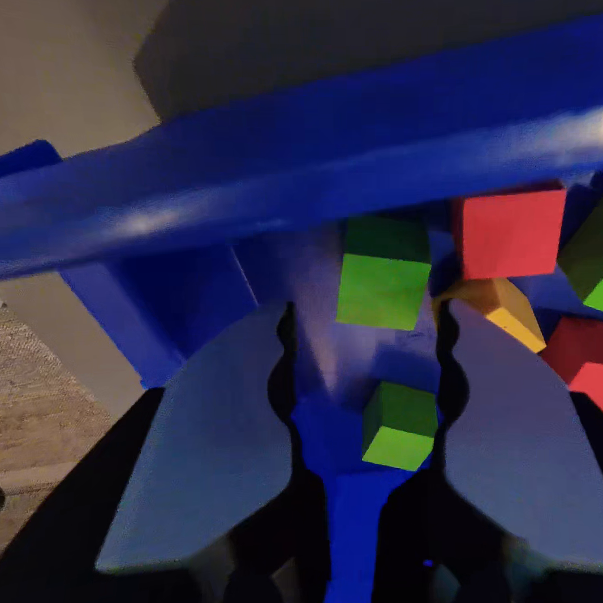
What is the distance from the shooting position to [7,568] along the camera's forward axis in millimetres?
65

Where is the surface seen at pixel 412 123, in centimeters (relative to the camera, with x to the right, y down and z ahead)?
(1.4, -2.1, 5.4)

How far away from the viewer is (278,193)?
0.046 meters

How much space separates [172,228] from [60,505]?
0.166 ft

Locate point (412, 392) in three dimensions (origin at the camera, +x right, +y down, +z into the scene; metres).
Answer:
(0.050, 0.040, 0.187)

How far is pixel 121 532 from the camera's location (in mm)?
68

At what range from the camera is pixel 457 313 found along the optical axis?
0.113 metres

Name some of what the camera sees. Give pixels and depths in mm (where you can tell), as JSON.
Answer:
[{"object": "yellow cube", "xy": [502, 310]}, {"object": "small green cube", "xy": [399, 425], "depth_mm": 172}, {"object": "red cube", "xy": [510, 233], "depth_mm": 115}, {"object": "blue bin", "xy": [354, 157], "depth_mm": 43}]

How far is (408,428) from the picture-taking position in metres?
0.171

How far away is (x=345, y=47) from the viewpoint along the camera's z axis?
0.121 meters

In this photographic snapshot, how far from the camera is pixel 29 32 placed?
0.132 m

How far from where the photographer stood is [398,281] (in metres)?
0.129
